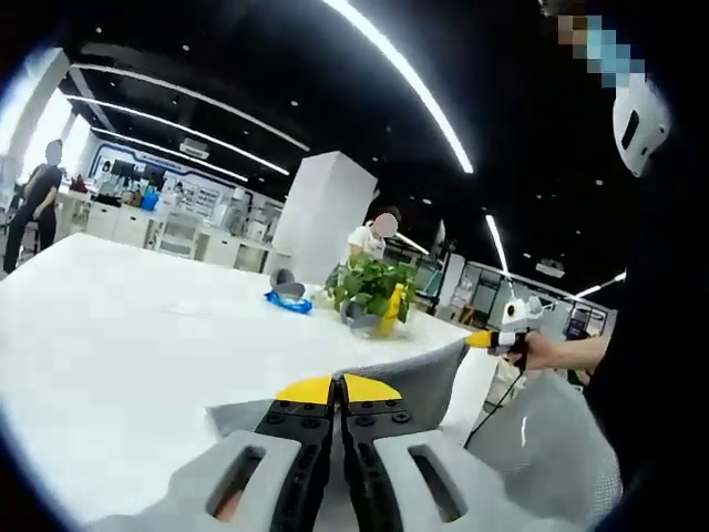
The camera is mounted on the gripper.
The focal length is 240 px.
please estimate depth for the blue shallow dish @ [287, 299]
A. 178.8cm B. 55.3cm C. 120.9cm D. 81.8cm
D
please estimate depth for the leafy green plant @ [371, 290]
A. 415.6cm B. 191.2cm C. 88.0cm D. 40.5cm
C
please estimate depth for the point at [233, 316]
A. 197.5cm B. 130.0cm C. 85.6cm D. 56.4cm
D
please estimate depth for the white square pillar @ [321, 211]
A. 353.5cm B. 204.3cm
A
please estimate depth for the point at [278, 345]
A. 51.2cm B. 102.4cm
A
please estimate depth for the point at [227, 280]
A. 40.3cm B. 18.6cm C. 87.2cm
C
